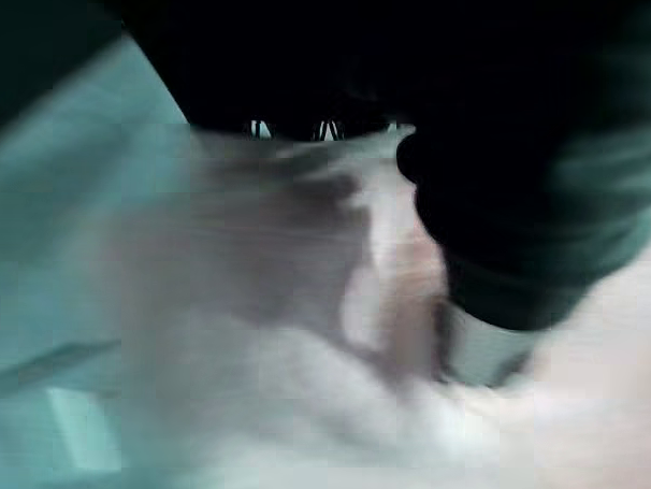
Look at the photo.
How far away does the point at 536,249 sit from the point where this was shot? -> Depth: 2.4 in.
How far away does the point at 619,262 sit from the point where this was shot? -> Depth: 2.5 in.
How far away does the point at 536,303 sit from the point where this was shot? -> Depth: 2.7 in.
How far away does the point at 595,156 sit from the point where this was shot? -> Depth: 1.9 in.
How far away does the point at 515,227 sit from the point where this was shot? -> Depth: 2.3 in.
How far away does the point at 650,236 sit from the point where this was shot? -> Depth: 2.4 in.
